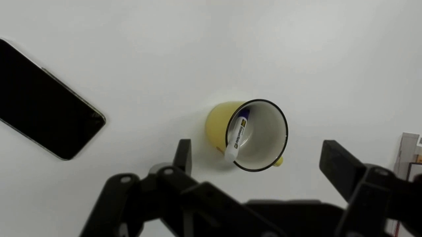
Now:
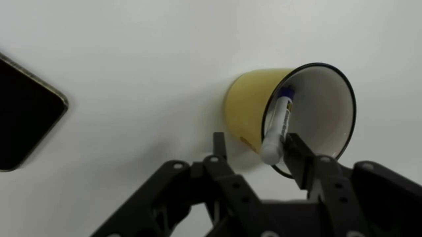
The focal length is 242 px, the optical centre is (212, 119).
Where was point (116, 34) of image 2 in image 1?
[138, 78]
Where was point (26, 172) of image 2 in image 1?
[76, 162]
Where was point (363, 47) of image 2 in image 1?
[312, 86]
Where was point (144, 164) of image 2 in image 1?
[149, 162]
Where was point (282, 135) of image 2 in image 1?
[236, 143]
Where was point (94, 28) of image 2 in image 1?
[125, 74]
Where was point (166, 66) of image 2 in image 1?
[168, 98]
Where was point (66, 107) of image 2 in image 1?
[104, 121]
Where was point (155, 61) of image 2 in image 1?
[161, 94]
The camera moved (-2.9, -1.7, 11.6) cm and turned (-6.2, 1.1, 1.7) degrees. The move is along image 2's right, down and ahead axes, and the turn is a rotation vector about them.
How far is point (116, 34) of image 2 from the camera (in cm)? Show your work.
In image 1: (138, 78)
Lens distortion: small
Without the rotation = (138, 78) rotated by (6.2, -1.1, -1.7) degrees = (129, 52)
Parallax in y = 52 − 34 = 18 px
Pixels from centre = 52 − 119 = -67 px
Depth = (focal length × move down − pixels from centre × move ahead) ÷ parallax = (242 × (-1.7) − (-67) × 11.6) ÷ 18 = (-411.4 − (-777.2)) ÷ 18 = 365.8 ÷ 18 = 20.3 cm
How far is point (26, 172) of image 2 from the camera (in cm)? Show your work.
In image 1: (76, 162)
Lens distortion: small
Without the rotation = (76, 162) rotated by (6.2, -1.1, -1.7) degrees = (73, 140)
Parallax in x = 73 − 26 = 47 px
Pixels from centre = 73 − 212 = -139 px
Depth = (focal length × move right − pixels from centre × move ahead) ÷ parallax = (242 × (-2.9) − (-139) × 11.6) ÷ 47 = (-701.8 − (-1612.4)) ÷ 47 = 910.6 ÷ 47 = 19.4 cm
